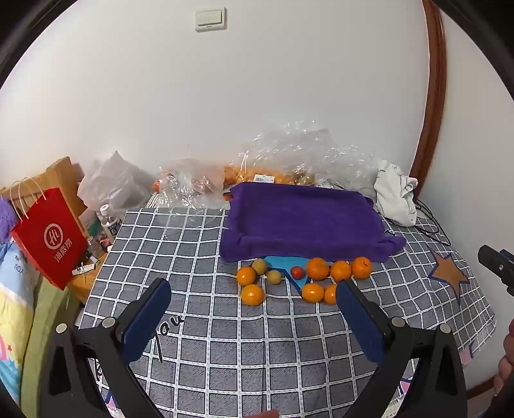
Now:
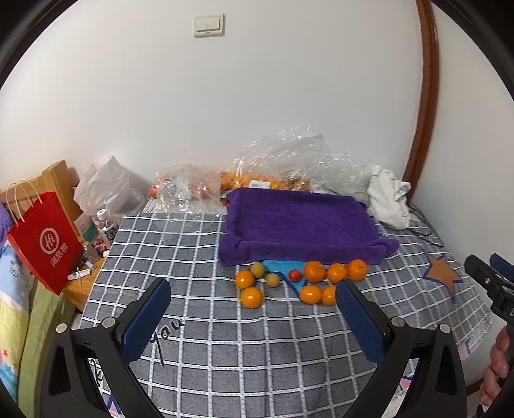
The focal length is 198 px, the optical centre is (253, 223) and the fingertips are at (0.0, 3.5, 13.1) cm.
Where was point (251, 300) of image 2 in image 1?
[252, 297]
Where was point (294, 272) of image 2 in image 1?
[297, 269]
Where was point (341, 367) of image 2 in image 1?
[342, 368]
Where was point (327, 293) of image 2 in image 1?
[329, 292]
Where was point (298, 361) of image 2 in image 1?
[297, 361]
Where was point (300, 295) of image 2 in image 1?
[302, 292]
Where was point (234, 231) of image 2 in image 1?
[236, 227]
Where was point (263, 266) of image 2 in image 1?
[265, 263]
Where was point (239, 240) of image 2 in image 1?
[242, 236]
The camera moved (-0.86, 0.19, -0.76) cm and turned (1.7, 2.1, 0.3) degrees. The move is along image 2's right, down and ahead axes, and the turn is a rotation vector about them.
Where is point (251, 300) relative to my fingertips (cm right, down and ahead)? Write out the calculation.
Match in image 1: (252, 297)
Lens distortion: small
With the camera's turn undone = (252, 297) rotated by (-1.7, -2.1, -0.3) degrees = (245, 304)
Shift in x = 245 − 251 = -6 px, too small to triangulate
Depth ≈ 28.6 cm
Right of the camera ≈ -0.3 cm
Down from the camera ≈ 11.8 cm
Offset = (right, down, depth) − fingertips = (-0.3, 11.8, 28.6) − (0.0, 3.5, 13.1) = (-0.3, 8.3, 15.5) cm
Would the fingertips close on that exact spot? no
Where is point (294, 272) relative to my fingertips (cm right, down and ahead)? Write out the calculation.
Match in image 1: (297, 269)
Lens distortion: small
With the camera's turn undone = (297, 269) rotated by (-1.7, -2.1, -0.3) degrees = (290, 275)
Shift in x = 290 − 294 = -4 px, too small to triangulate
Depth ≈ 33.5 cm
Right of the camera ≈ 7.2 cm
Down from the camera ≈ 8.6 cm
Offset = (right, down, depth) − fingertips = (7.2, 8.6, 33.5) − (0.0, 3.5, 13.1) = (7.2, 5.1, 20.4) cm
Would the fingertips close on that exact spot? no
